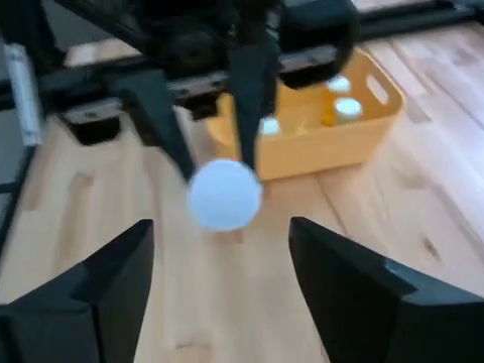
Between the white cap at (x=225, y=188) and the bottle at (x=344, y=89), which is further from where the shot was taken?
The bottle.
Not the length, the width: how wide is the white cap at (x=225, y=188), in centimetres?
2.7 centimetres.
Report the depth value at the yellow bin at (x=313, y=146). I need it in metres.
0.332 metres.
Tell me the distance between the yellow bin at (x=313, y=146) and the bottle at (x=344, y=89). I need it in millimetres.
100 millimetres.
